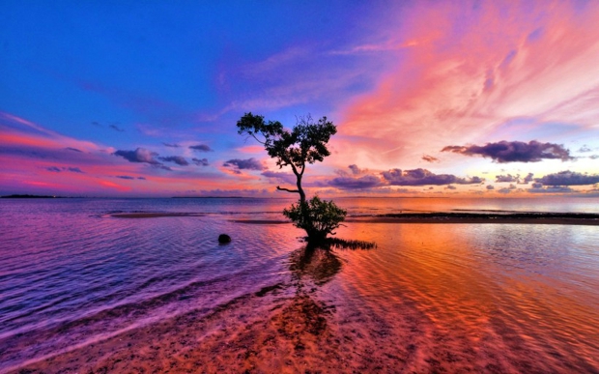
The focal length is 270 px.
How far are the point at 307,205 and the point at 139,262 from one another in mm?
15946

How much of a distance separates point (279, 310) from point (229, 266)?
935cm

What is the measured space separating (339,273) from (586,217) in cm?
7685

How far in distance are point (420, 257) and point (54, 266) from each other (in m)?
28.1

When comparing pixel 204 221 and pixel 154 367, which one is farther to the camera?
pixel 204 221

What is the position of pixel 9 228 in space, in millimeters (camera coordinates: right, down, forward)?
(-44755, 6404, 41188)

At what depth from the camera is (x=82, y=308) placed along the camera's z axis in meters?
12.1

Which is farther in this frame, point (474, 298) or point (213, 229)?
point (213, 229)

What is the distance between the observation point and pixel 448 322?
10.5 meters

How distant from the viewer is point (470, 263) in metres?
20.3

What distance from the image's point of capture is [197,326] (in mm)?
10188

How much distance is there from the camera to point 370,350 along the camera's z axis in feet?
27.4

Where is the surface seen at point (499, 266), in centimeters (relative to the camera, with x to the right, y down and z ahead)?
(1448, 575, 1939)

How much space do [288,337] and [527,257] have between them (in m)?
23.3

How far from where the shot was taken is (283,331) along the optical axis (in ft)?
31.5

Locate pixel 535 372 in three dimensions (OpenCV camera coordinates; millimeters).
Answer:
(6455, 5069, 7301)

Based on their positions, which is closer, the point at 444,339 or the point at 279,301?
the point at 444,339

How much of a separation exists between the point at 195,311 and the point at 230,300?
180 centimetres

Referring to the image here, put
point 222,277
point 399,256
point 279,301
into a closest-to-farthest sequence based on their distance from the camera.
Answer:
1. point 279,301
2. point 222,277
3. point 399,256

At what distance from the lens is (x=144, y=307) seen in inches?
480

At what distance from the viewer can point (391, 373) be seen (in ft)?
23.5

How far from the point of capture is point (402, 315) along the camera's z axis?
11.0m

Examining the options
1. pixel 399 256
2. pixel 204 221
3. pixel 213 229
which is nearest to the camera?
pixel 399 256
